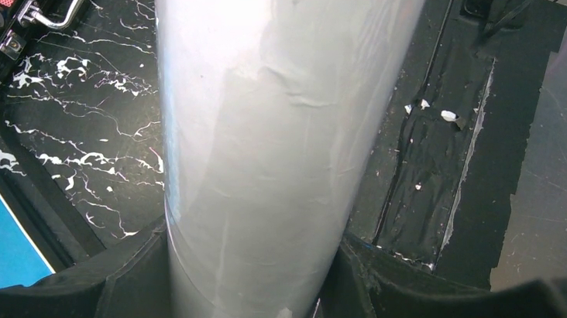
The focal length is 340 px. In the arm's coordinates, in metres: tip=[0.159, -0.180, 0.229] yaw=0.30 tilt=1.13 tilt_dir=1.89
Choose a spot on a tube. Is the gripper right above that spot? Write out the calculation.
Tube: pixel (279, 58)
Where the gripper would land: (246, 217)
Error right in the image ≈ 0.013 m
Error up in the image ≈ 0.017 m
Image right, in the arm's axes = (cos(yaw), sin(yaw)) = (cos(0.30), sin(0.30)) = (0.955, 0.296)
Image up, in the arm's axes = (-sin(yaw), cos(yaw)) = (-0.296, 0.955)
Move = error right × image right + error up × image up = 0.013 × (0.955, 0.296) + 0.017 × (-0.296, 0.955) = (0.007, 0.020) m
Goal = tip + move = (0.159, -0.180) + (0.007, 0.020) = (0.166, -0.160) m
Length of the move = √(0.007² + 0.020²) = 0.021 m
Lined up (within 0.02 m)? 0.021 ≥ 0.02, so no
